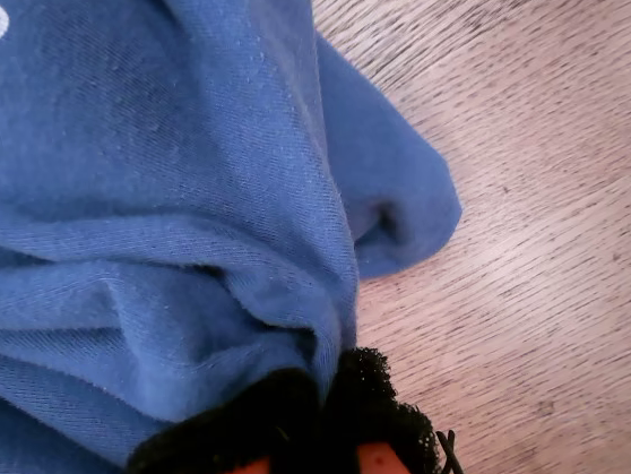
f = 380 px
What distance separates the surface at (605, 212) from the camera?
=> 16.6 cm
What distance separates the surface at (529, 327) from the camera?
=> 17.7 cm
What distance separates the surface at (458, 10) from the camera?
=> 15.4 cm
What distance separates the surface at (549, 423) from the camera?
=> 18.4 cm
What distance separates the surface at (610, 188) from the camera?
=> 16.4 cm
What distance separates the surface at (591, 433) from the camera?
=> 18.5 cm
